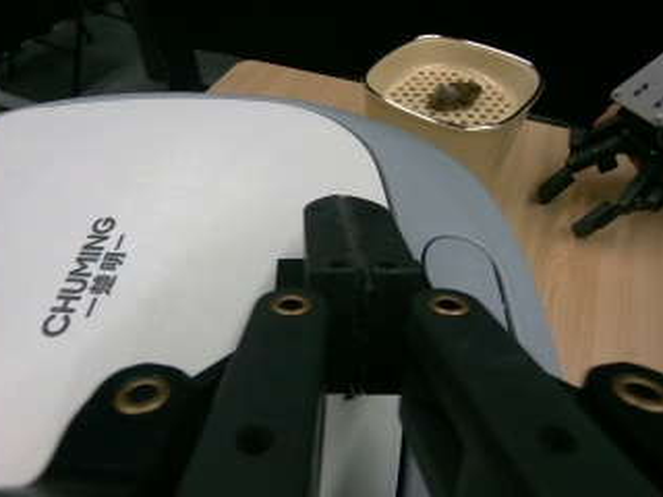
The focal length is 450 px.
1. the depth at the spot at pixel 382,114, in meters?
Around 0.401 meters.
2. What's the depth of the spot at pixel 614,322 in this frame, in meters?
0.398 meters, roughly.
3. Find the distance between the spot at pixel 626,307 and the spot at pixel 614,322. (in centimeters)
It comes to 2.2 centimeters.
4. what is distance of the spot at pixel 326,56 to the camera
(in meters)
About 1.404 meters from the camera.
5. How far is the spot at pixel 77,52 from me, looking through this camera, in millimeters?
The camera is 1658 millimeters from the spot at pixel 77,52.
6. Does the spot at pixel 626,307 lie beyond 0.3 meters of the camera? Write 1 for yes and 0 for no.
1
